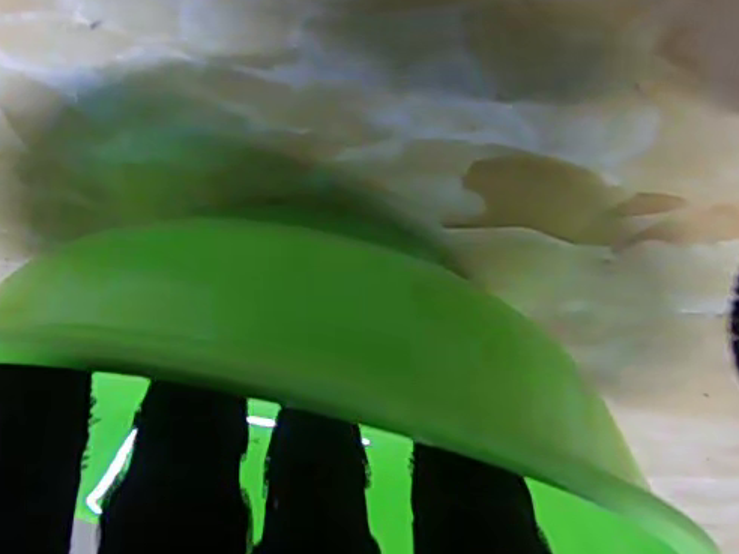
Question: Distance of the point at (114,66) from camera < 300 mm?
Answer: yes

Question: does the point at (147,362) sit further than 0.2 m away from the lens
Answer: no

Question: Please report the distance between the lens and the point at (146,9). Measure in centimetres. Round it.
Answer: 13 cm

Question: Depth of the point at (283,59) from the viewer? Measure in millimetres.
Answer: 132 mm

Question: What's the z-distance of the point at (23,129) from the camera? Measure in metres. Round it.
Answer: 0.17 m

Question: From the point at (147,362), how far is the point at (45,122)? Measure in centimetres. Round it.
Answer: 8 cm

